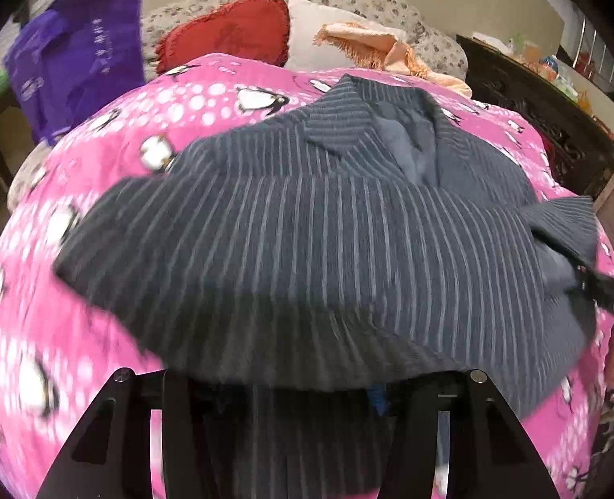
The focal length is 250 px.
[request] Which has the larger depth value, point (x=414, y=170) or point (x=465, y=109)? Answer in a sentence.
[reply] When point (x=414, y=170) and point (x=465, y=109) are compared by camera distance, the farther is point (x=465, y=109).
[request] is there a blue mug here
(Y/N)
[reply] N.
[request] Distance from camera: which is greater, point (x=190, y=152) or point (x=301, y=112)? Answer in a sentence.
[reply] Between point (x=301, y=112) and point (x=190, y=152), the one that lies farther from the camera is point (x=301, y=112).
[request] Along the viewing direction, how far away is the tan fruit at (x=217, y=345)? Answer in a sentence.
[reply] I don't see a tan fruit.
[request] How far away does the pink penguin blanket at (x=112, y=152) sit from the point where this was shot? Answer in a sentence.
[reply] The range from the camera to the pink penguin blanket at (x=112, y=152) is 17.0 centimeters.
